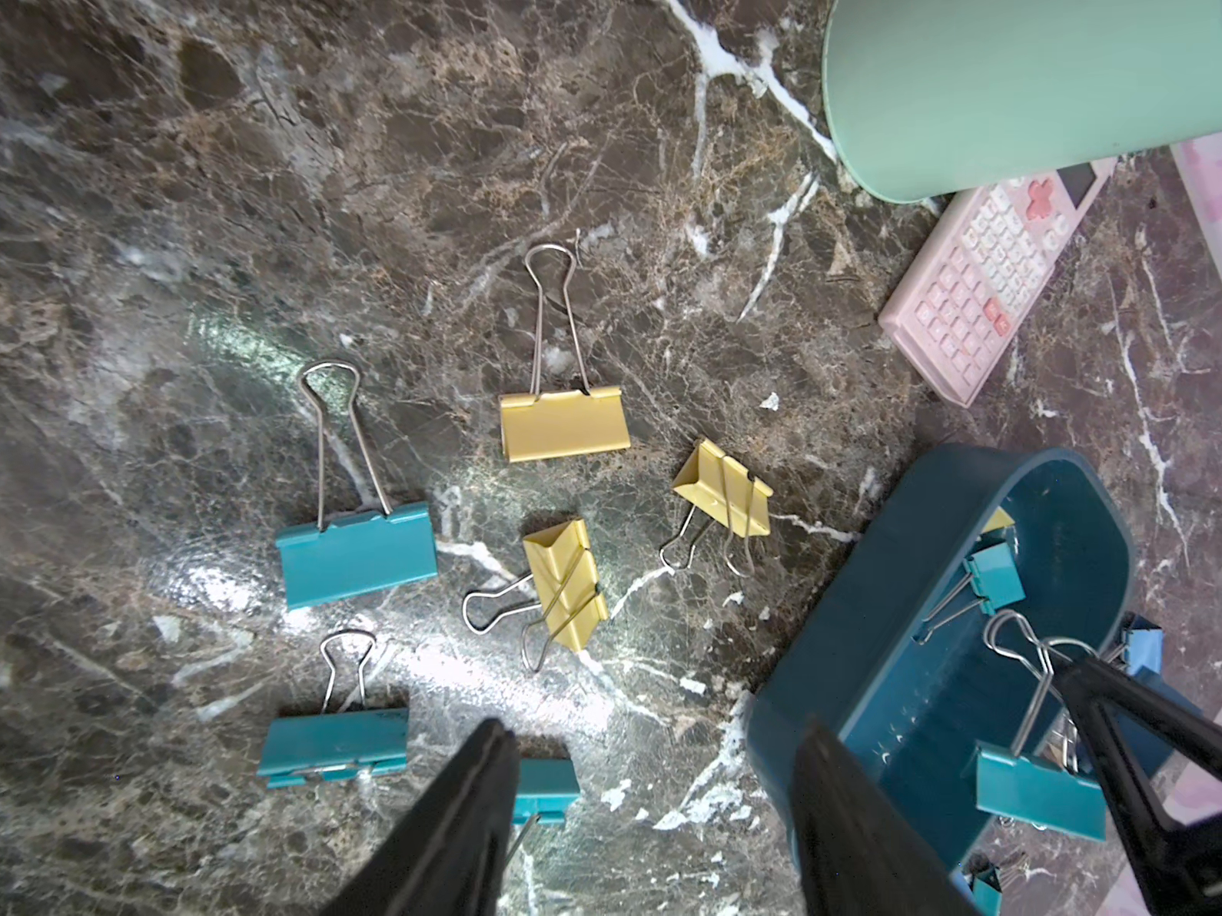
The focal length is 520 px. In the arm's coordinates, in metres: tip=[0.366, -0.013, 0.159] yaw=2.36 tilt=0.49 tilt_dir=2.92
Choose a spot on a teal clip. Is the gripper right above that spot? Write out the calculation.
Teal clip: at (370, 552)
Spot straight below the gripper: (514, 509)
Error right in the picture ≈ -0.056 m
Error up in the picture ≈ -0.005 m
Picture right, in the arm's axes = (cos(yaw), sin(yaw)) = (cos(2.36), sin(2.36)) = (-0.710, 0.704)
Picture up, in the arm's axes = (-sin(yaw), cos(yaw)) = (-0.704, -0.710)
Move = error right × picture right + error up × picture up = -0.056 × (-0.710, 0.704) + (-0.005) × (-0.704, -0.710) = (0.043, -0.036) m
Target = tip + move = (0.366, -0.013) + (0.043, -0.036) = (0.409, -0.049) m
Distance to move = √(0.043² + (-0.036)²) = 0.056 m
Lined up (within 0.02 m)? 0.056 ≥ 0.02, so no
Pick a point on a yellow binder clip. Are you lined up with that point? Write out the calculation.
Yellow binder clip: at (554, 424)
Spot straight below the gripper: (514, 509)
Error right in the picture ≈ 0.015 m
Error up in the picture ≈ 0.036 m
Picture right, in the arm's axes = (cos(yaw), sin(yaw)) = (cos(2.36), sin(2.36)) = (-0.710, 0.704)
Picture up, in the arm's axes = (-sin(yaw), cos(yaw)) = (-0.704, -0.710)
Move = error right × picture right + error up × picture up = 0.015 × (-0.710, 0.704) + 0.036 × (-0.704, -0.710) = (-0.036, -0.015) m
Target = tip + move = (0.366, -0.013) + (-0.036, -0.015) = (0.330, -0.028) m
Distance to move = √((-0.036)² + (-0.015)²) = 0.039 m
Lined up (within 0.02 m)? 0.039 ≥ 0.02, so no
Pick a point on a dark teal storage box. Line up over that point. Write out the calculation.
Dark teal storage box: at (908, 702)
Spot straight below the gripper: (514, 509)
Error right in the picture ≈ 0.255 m
Error up in the picture ≈ -0.165 m
Picture right, in the arm's axes = (cos(yaw), sin(yaw)) = (cos(2.36), sin(2.36)) = (-0.710, 0.704)
Picture up, in the arm's axes = (-sin(yaw), cos(yaw)) = (-0.704, -0.710)
Move = error right × picture right + error up × picture up = 0.255 × (-0.710, 0.704) + (-0.165) × (-0.704, -0.710) = (-0.065, 0.297) m
Target = tip + move = (0.366, -0.013) + (-0.065, 0.297) = (0.301, 0.284) m
Distance to move = √((-0.065)² + 0.297²) = 0.304 m
Lined up to begin with (within 0.02 m)? 0.304 ≥ 0.02, so no
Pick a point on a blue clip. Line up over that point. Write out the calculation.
Blue clip: at (549, 789)
Spot straight below the gripper: (514, 509)
Error right in the picture ≈ 0.006 m
Error up in the picture ≈ -0.127 m
Picture right, in the arm's axes = (cos(yaw), sin(yaw)) = (cos(2.36), sin(2.36)) = (-0.710, 0.704)
Picture up, in the arm's axes = (-sin(yaw), cos(yaw)) = (-0.704, -0.710)
Move = error right × picture right + error up × picture up = 0.006 × (-0.710, 0.704) + (-0.127) × (-0.704, -0.710) = (0.085, 0.094) m
Target = tip + move = (0.366, -0.013) + (0.085, 0.094) = (0.451, 0.081) m
Distance to move = √(0.085² + 0.094²) = 0.127 m
Lined up to begin with (within 0.02 m)? 0.127 ≥ 0.02, so no
